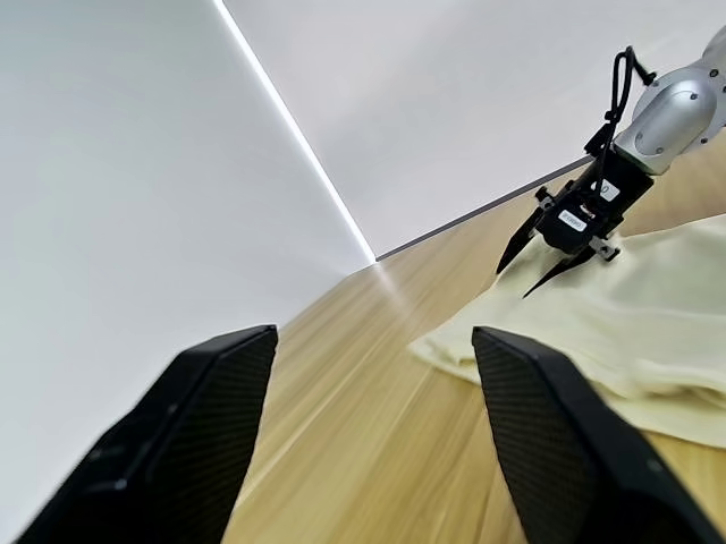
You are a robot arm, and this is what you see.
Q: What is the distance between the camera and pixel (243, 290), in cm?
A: 73.2
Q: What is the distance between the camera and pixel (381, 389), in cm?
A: 33.2
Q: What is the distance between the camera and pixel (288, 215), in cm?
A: 83.2
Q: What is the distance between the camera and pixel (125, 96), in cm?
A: 63.7
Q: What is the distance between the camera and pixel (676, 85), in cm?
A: 23.9
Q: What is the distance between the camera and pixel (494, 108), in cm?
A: 66.1
